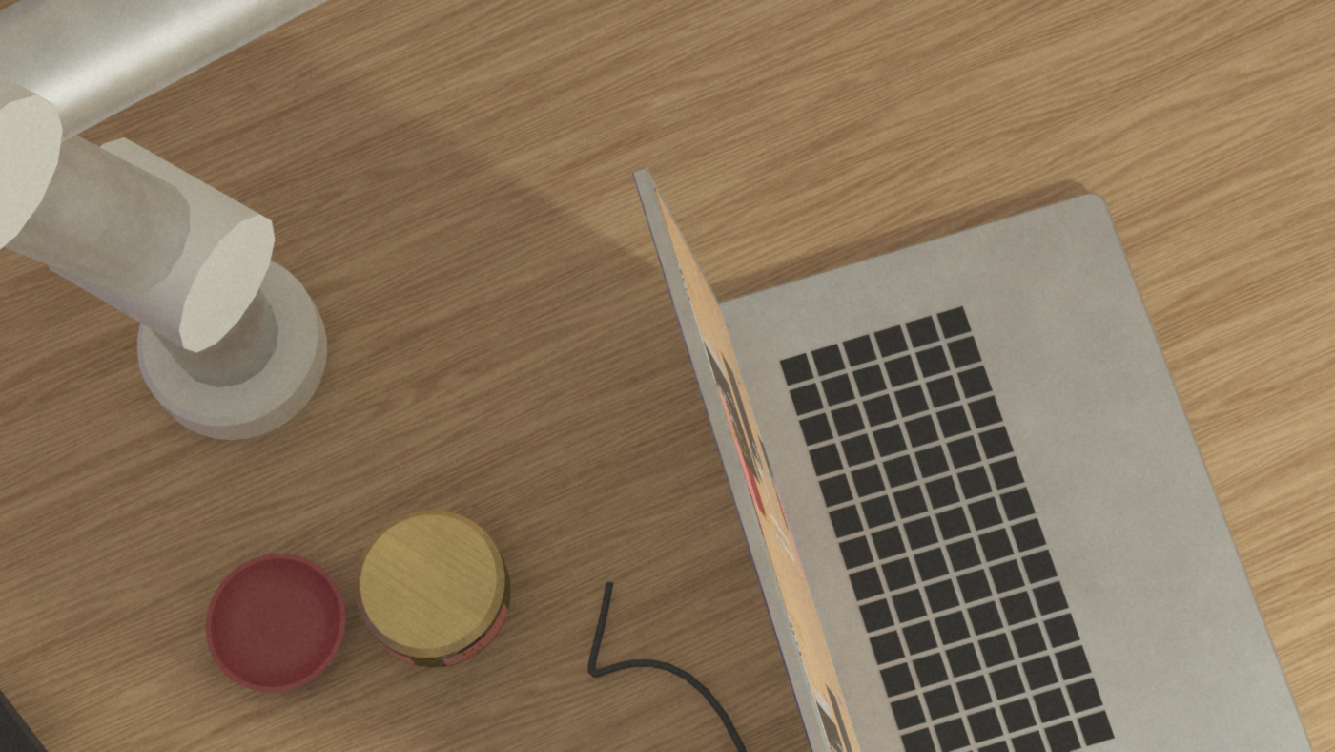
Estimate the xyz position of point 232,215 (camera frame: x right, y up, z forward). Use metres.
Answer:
(-0.224, 0.083, 1.291)

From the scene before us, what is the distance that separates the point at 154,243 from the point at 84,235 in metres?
0.070

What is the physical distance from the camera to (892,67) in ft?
4.989

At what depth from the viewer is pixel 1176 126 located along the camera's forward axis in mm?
1495

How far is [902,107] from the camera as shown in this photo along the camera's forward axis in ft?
4.959

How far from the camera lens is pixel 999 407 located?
1.434 metres

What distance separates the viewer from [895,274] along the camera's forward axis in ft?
4.806

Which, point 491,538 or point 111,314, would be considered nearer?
point 491,538

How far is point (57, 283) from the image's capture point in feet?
4.971

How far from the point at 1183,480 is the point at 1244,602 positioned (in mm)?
76

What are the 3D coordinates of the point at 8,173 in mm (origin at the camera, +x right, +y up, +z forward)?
(-277, 85, 1056)

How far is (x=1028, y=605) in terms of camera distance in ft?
4.578

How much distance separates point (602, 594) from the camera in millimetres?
1429

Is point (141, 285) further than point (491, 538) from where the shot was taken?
No

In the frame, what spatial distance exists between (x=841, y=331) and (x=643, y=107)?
0.192 metres

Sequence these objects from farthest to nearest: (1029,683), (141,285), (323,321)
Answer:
(323,321) > (1029,683) > (141,285)

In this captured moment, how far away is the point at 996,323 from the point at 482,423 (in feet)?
0.999
